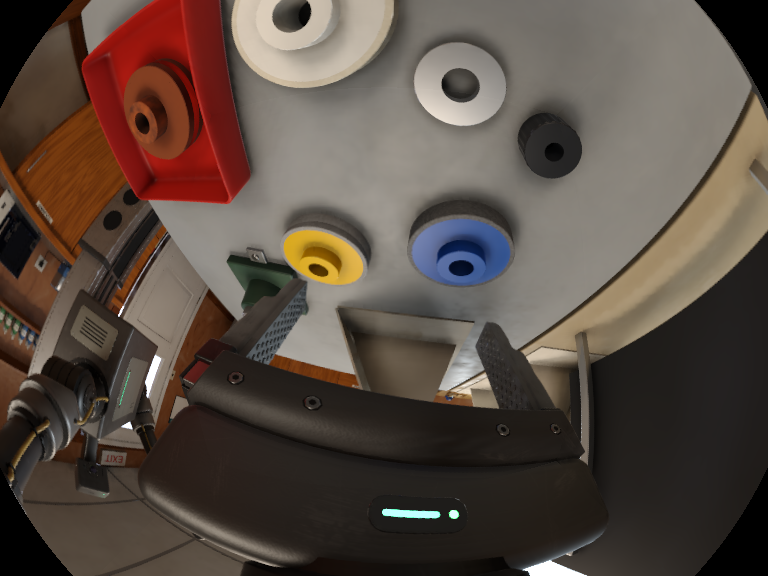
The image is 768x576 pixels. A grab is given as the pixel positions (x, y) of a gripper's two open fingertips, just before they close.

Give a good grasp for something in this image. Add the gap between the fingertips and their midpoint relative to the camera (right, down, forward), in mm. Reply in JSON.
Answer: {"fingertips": [[511, 167], [581, 116]], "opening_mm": 60, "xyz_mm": [99, -89, 116]}

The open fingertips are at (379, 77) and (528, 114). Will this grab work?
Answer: No

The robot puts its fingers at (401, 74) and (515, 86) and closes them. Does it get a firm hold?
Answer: Yes

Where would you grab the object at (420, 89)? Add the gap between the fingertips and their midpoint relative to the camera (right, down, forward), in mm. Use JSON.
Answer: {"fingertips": [[400, 101], [520, 68]], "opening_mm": 72, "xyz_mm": [41, -112, 103]}

